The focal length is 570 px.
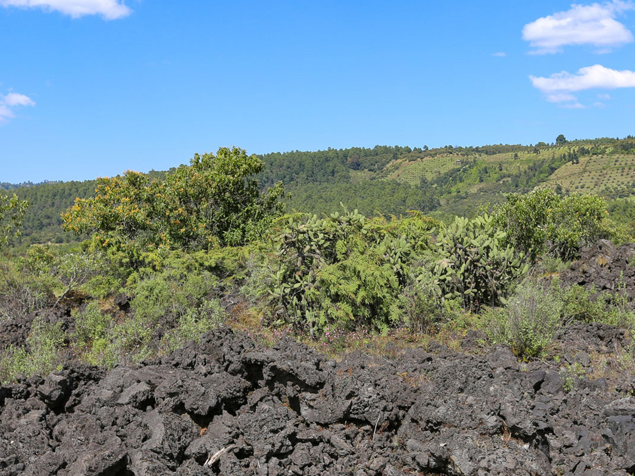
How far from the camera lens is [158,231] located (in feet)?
61.1

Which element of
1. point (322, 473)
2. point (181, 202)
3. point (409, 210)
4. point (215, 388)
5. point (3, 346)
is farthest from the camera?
point (181, 202)

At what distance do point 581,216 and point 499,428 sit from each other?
63.4ft

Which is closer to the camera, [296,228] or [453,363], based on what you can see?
[453,363]

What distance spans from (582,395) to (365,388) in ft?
7.85

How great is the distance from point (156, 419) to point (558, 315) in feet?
20.3

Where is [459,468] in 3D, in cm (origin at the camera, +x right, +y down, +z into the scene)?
(112, 181, 445)

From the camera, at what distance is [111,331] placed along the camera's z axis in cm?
1012

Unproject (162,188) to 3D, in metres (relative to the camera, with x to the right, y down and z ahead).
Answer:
(-4.97, -1.58, 18.91)

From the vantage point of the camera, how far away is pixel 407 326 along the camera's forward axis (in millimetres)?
9715

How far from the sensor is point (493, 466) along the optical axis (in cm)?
434

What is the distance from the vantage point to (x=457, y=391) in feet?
18.0

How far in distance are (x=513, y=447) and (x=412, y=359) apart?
230 centimetres

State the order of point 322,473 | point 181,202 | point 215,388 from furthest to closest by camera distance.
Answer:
point 181,202 → point 215,388 → point 322,473

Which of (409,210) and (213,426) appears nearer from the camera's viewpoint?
(213,426)

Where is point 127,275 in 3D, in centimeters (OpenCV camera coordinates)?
(-519, 104, 1612)

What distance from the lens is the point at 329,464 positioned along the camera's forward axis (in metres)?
4.79

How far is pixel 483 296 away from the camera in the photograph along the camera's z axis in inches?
430

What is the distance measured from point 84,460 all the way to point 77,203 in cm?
1567

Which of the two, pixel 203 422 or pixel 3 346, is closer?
pixel 203 422

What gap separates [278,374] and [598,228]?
2161cm

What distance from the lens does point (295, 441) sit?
5.03 meters

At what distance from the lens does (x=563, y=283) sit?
12.0m
